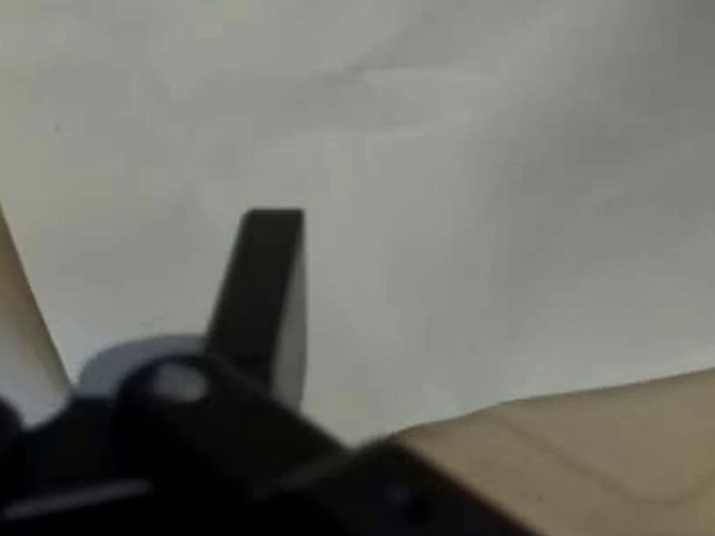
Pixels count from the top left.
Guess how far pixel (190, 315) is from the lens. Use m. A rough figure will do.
It's 0.22 m away.
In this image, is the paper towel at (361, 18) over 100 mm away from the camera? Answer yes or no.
yes
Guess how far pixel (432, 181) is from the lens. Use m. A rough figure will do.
Depth: 0.21 m.
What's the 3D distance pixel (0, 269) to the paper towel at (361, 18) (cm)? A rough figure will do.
Best guess: 7 cm.
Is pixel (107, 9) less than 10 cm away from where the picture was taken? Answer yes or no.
no
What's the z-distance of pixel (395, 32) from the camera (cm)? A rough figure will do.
Around 19 cm.
